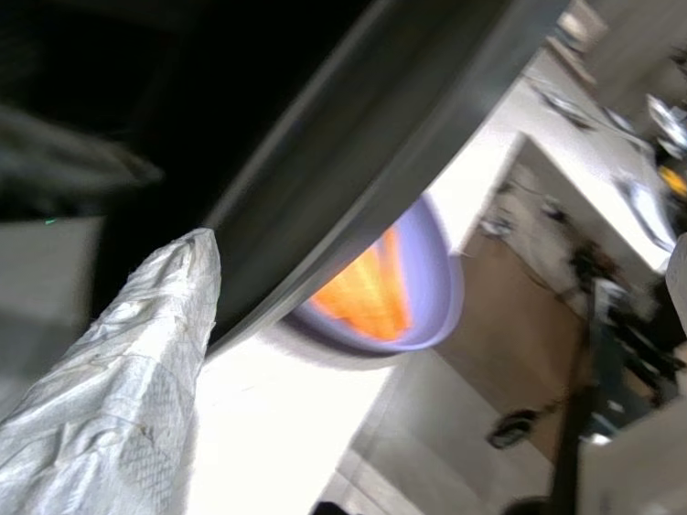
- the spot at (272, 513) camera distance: 26.1 cm
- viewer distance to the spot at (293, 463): 28.4 cm
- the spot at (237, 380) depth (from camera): 29.6 cm
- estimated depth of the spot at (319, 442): 30.1 cm
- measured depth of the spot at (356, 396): 33.6 cm
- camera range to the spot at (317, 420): 30.9 cm
